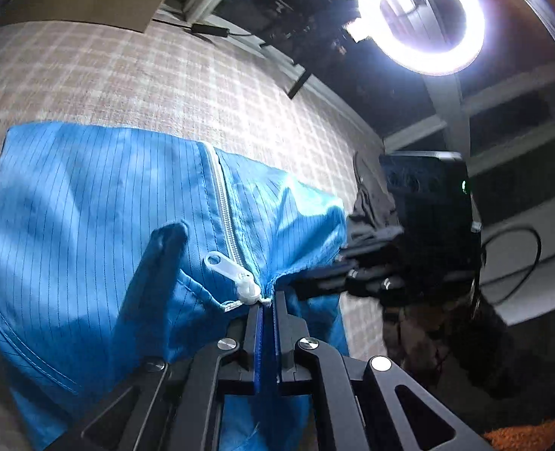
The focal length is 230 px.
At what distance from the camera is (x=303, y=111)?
0.45 metres

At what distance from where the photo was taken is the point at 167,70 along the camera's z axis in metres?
0.23

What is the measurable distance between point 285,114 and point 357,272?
34.2 cm

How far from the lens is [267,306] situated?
11.7 cm

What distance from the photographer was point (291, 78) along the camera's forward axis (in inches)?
19.25

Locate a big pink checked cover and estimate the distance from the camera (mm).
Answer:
(158,78), 219 mm

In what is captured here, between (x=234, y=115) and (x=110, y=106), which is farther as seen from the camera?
(x=234, y=115)

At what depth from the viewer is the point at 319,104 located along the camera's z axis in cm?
54.2

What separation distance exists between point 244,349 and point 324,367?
0.094 feet

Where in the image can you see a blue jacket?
[82,215]

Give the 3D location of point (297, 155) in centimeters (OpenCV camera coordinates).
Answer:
(3.4, -11.5, 37.0)

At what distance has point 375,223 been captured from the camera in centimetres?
46.1

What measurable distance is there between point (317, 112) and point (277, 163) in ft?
0.90

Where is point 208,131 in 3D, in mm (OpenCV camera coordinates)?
(-81, -112, 251)

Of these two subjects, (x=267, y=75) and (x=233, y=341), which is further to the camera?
(x=267, y=75)

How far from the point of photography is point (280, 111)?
385 millimetres

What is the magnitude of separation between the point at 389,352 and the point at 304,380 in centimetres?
39.5

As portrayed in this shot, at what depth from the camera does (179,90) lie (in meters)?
0.24

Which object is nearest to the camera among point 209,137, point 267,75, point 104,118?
point 104,118
